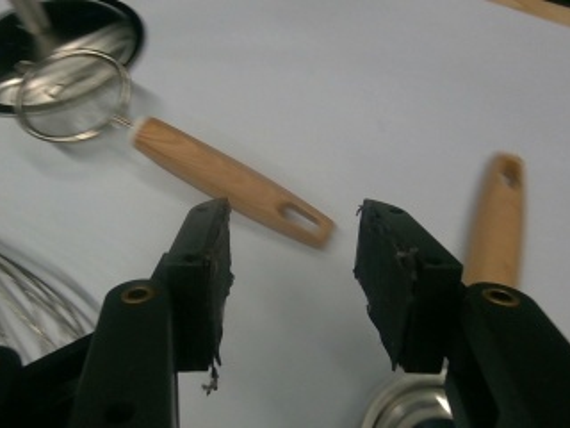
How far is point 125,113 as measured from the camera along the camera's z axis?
25.4 centimetres

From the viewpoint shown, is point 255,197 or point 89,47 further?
point 89,47

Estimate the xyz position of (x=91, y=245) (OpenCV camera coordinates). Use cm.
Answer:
(-10.5, 1.7, 20.2)

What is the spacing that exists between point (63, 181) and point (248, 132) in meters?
0.12

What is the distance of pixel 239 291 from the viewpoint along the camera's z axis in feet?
0.63

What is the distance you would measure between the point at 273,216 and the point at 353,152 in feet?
0.24

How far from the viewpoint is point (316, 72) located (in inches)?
10.97

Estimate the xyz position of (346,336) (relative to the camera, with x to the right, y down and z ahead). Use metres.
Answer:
(0.028, 0.057, 0.182)

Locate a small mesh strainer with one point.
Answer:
(70, 95)

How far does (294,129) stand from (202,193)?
0.242ft

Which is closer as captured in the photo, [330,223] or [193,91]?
[330,223]

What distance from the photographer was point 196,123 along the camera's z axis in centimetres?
25.0

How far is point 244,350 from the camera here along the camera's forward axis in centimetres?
17.7

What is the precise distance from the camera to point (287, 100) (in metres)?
0.26

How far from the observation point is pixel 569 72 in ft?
0.93

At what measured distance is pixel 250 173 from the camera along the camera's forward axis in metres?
0.20

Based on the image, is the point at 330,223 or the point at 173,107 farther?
the point at 173,107
